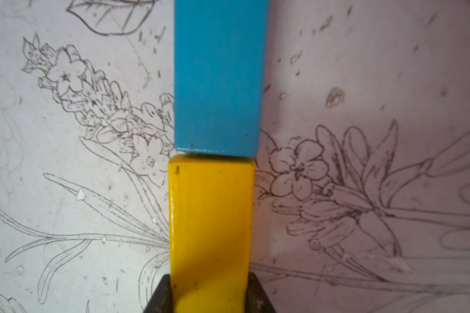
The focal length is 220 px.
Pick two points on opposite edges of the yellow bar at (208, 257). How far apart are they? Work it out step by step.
True span ≈ 2.9 cm
Endpoints: (170, 257), (248, 257)
Span in the image = 248 - 170 = 78 px
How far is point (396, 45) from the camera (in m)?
0.07
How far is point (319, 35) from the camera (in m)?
0.07
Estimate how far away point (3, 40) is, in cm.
10.5
